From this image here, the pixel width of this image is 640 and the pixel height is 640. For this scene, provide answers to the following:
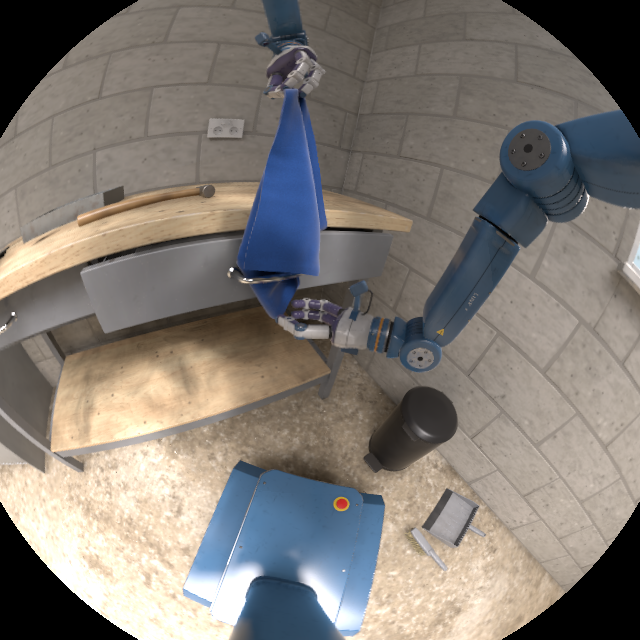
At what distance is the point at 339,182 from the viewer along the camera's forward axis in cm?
103.1

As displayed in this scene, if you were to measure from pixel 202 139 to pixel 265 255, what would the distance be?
30.16 inches

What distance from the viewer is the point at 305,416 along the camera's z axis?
3.242 ft

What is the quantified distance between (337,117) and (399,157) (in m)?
0.396

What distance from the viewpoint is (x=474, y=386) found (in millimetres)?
703

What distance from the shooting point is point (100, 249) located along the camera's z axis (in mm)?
200

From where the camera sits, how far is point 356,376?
1.237 meters

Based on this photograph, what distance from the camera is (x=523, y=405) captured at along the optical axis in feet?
1.698

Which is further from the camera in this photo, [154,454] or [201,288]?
[154,454]

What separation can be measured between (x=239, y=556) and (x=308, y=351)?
2.782ft

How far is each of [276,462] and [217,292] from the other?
77.7 cm

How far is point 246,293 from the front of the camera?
1.253ft

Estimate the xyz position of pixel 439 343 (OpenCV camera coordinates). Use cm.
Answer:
(17.4, 3.4, 29.0)

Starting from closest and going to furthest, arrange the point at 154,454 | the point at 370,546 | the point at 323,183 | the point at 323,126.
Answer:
the point at 370,546, the point at 154,454, the point at 323,126, the point at 323,183

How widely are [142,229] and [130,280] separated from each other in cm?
7.7

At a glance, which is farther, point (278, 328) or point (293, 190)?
point (278, 328)

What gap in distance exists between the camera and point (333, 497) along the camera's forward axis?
50.3 centimetres

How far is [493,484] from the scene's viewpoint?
599 millimetres

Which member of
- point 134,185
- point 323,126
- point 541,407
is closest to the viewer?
point 541,407

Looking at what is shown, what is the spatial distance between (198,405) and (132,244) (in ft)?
2.078

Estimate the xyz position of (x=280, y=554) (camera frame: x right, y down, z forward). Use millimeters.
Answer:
(-103, 613, 338)

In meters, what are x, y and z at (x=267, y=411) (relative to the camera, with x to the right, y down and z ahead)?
(-0.250, 0.435, 0.972)

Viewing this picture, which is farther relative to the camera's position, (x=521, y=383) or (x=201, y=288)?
(x=521, y=383)
